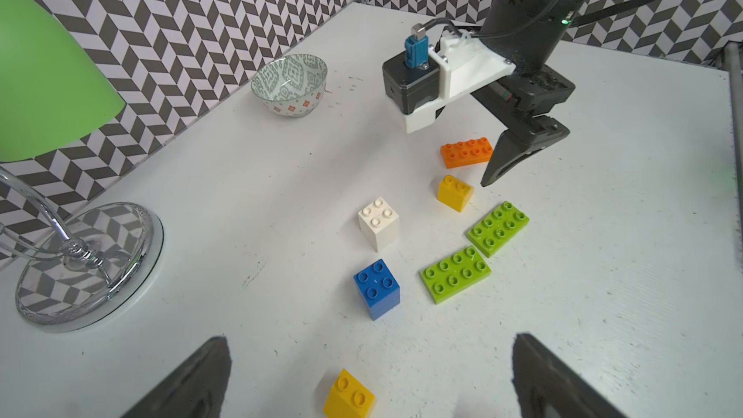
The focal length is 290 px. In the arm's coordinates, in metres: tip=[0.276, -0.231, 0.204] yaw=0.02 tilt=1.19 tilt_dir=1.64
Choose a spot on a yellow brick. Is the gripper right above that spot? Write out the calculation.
Yellow brick: pixel (348, 395)
Where the gripper would land: (383, 403)
Error right in the image ≈ -0.025 m
Error up in the image ≈ 0.002 m
Image right, in the arm's axes = (cos(yaw), sin(yaw)) = (cos(0.02), sin(0.02)) = (1.000, 0.020)
Image up, in the arm's axes = (-sin(yaw), cos(yaw)) = (-0.020, 1.000)
Move = error right × image right + error up × image up = -0.025 × (1.000, 0.020) + 0.002 × (-0.020, 1.000) = (-0.025, 0.002) m
New position = tip + move = (0.276, -0.231) + (-0.025, 0.002) = (0.251, -0.229) m
Length of the move = √((-0.025)² + 0.002²) = 0.025 m
Lined up (within 0.02 m)? 0.025 ≥ 0.02, so no
